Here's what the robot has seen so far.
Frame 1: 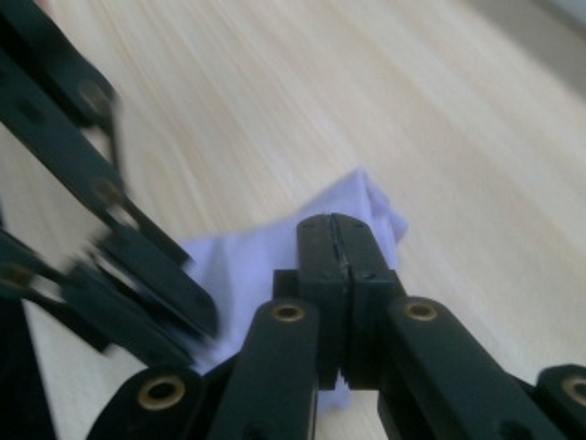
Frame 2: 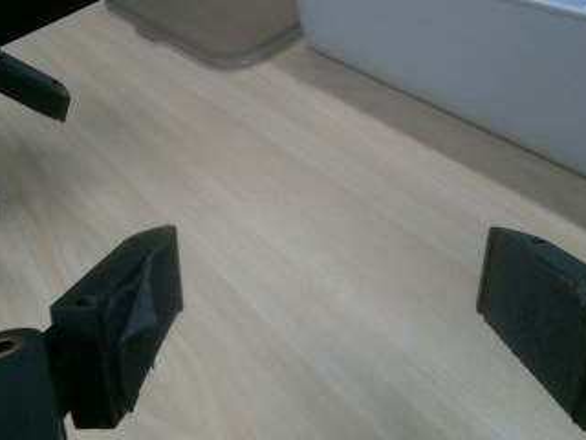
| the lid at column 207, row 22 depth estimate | 346 mm. |
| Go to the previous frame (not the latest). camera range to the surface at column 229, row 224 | 162 mm. |
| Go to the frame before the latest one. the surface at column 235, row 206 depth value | 165 mm. |
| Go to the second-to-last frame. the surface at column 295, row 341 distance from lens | 61 mm. |
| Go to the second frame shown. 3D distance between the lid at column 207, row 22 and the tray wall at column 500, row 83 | 254 mm. |
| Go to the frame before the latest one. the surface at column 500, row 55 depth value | 191 mm. |
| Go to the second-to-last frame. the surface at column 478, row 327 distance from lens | 138 mm. |
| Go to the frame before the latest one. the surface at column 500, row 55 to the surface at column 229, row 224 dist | 152 mm. |
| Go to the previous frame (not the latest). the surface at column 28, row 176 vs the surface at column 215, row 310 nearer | The surface at column 215, row 310. |
